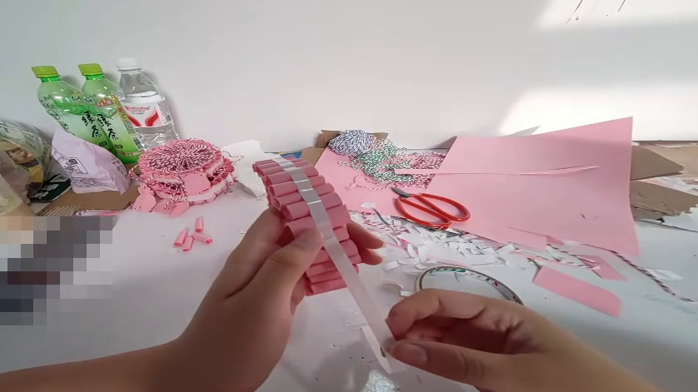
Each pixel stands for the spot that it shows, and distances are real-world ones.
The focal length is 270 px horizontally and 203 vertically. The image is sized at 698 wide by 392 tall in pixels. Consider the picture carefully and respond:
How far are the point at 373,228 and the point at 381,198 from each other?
0.07 meters

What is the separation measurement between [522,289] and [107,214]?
501 mm

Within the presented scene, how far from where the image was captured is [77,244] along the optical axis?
23.4cm

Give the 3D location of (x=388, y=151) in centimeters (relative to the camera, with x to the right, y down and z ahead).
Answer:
(6.5, -10.8, 53.2)

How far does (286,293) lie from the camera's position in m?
0.10

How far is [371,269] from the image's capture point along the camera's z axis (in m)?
0.30

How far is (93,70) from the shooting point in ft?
1.04

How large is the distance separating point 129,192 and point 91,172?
7.0 cm

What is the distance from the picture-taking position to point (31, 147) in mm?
296

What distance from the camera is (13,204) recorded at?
0.23m

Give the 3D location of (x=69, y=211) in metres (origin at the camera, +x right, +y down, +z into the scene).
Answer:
(-0.396, 0.027, 0.289)

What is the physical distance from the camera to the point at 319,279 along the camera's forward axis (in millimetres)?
144

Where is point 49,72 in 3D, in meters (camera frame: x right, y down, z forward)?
(-0.437, -0.252, 0.303)

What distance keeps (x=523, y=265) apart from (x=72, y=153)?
0.57 metres

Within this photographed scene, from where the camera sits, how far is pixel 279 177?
141mm

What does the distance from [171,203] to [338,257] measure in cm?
30.4

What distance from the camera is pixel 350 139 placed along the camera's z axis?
49.9cm
